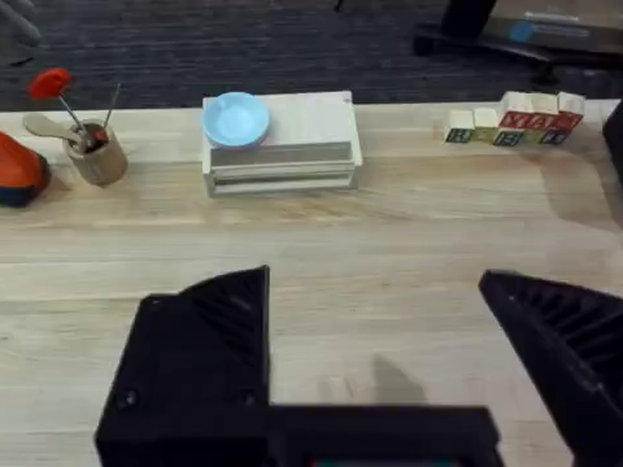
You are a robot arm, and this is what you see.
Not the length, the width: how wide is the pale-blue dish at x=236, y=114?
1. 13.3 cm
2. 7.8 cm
2
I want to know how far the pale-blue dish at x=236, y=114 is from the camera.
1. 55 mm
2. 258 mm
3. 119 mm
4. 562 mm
4
